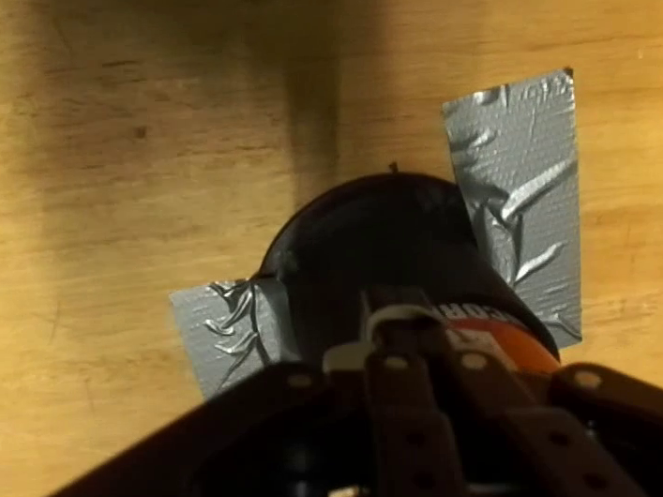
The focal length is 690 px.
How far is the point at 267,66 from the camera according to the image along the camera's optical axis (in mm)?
229

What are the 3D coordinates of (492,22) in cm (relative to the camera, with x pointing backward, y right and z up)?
(-23.8, 5.4, 7.7)

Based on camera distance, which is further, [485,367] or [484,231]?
[484,231]

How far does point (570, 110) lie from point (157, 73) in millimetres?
149

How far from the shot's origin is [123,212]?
243mm

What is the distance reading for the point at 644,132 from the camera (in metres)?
0.272

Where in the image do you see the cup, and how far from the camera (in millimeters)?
[389, 242], 239 millimeters

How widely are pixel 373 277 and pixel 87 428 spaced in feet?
0.492

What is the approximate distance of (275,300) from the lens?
10.50 inches

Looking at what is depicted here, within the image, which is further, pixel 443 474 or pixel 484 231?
pixel 484 231

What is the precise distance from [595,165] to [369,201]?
0.299 ft

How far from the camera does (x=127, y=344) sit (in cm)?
27.1

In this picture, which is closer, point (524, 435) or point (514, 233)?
point (524, 435)

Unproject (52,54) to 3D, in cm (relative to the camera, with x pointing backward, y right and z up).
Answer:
(-21.3, -9.0, 6.2)

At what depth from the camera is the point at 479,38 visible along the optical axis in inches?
9.46

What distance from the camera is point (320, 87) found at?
0.236 meters

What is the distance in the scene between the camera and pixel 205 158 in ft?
0.787

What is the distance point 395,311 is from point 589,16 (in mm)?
151
